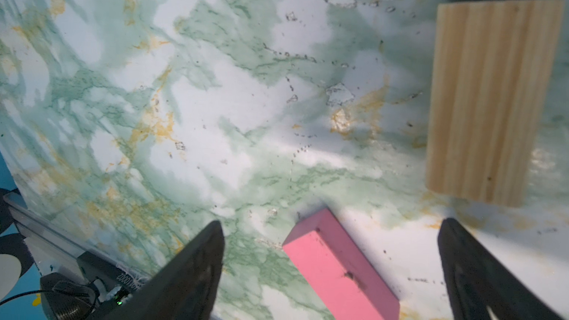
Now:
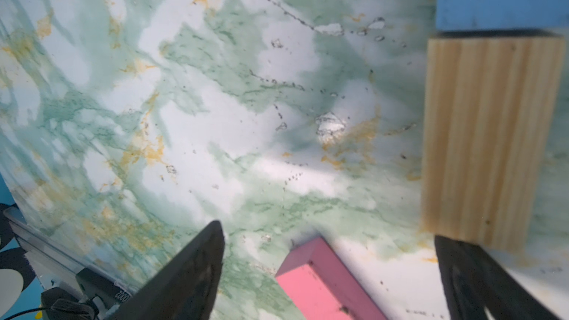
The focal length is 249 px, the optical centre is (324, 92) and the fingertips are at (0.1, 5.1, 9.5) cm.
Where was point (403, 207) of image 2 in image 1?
[407, 174]
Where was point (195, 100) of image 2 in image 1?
[208, 75]
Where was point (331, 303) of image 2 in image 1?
[336, 268]
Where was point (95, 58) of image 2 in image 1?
[108, 36]
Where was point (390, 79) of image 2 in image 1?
[399, 48]
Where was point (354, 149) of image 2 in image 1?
[363, 119]
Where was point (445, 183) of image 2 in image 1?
[450, 143]
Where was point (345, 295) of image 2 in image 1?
[349, 262]
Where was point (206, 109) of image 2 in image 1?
[218, 84]
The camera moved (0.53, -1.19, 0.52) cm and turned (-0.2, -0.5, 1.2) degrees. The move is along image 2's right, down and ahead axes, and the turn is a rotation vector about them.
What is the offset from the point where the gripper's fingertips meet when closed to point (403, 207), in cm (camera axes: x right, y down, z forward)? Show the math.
In image 1: (407, 174)
Lens distortion: small
With the camera's turn undone = (407, 174) rotated by (0.2, 0.5, -1.2) degrees = (411, 171)
Parallax in y = 171 - 207 = -36 px
Pixels from centre = 171 - 92 = 79 px
Depth = (focal length × move down - pixels from centre × move ahead) / parallax = (249 × (-1.19) - 79 × 0.52) / (-36) = (-296.31 - 41.08) / (-36) = -337.39 / (-36) = 9.4 cm
Right of the camera ≈ 3.0 cm
Down from the camera ≈ 4.0 cm
From the fingertips = (right, down, depth) - fingertips = (3.0, 4.0, 9.4) - (0.1, 5.1, 9.5) = (2.9, -1.1, -0.1) cm
Between the fingers? maybe
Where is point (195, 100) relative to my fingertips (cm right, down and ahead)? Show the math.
In image 1: (208, 75)
Lens distortion: small
With the camera's turn undone = (208, 75) rotated by (0.2, 0.5, -1.2) degrees = (210, 77)
Parallax in y = 77 - 100 = -23 px
Pixels from centre = 77 - 92 = -15 px
Depth = (focal length × move down - pixels from centre × move ahead) / parallax = (249 × (-1.19) - (-15) × 0.52) / (-23) = (-296.31 - (-7.8)) / (-23) = -288.51 / (-23) = 12.5 cm
Right of the camera = (x - centre x) × depth / focal length = (195 - 324) × 12.5 / 249 = -6.5 cm
Down from the camera = (y - centre y) × depth / focal length = (100 - 92) × 12.5 / 249 = 0.4 cm
From the fingertips = (right, down, depth) - fingertips = (-6.5, 0.4, 12.5) - (0.1, 5.1, 9.5) = (-6.6, -4.7, 3.0) cm
Between the fingers? no
